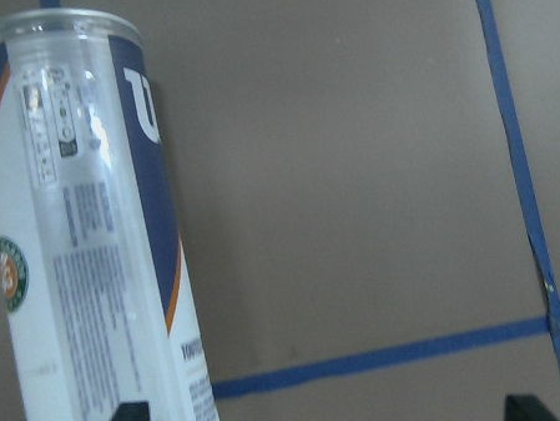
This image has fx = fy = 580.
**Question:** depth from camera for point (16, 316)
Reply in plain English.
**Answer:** The camera is 22.1 cm from point (16, 316).

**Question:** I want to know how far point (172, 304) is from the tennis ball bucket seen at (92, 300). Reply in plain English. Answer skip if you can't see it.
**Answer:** The distance is about 3.0 cm.

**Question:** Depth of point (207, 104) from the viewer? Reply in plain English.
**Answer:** It's about 30.2 cm away.

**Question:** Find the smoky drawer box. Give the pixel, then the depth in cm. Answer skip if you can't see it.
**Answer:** skip

